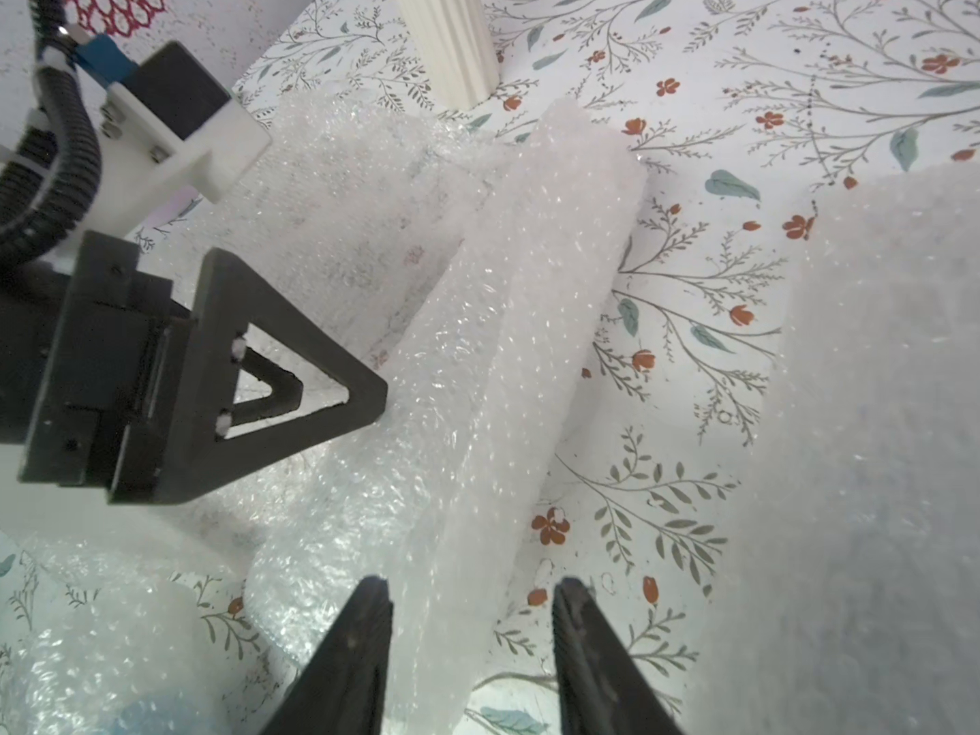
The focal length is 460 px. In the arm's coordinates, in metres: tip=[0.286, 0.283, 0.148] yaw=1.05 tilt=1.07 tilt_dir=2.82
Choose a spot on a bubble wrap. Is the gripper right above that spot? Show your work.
Bubble wrap: pixel (918, 624)
Going straight down, the gripper lands at: (572, 636)
Error right in the picture: about 0.096 m
Error up in the picture: about -0.002 m
Picture right, in the arm's axes = (cos(yaw), sin(yaw)) = (cos(1.05), sin(1.05)) = (0.498, 0.867)
Picture up, in the arm's axes = (-sin(yaw), cos(yaw)) = (-0.867, 0.498)
Move = error right * picture right + error up * picture up = 0.096 * (0.498, 0.867) + (-0.002) * (-0.867, 0.498) = (0.050, 0.082) m
Target = tip + move = (0.286, 0.283) + (0.050, 0.082) = (0.336, 0.365) m
Distance to move = sqrt(0.050^2 + 0.082^2) = 0.096 m
Lined up (within 0.02 m)? 0.096 >= 0.02, so no
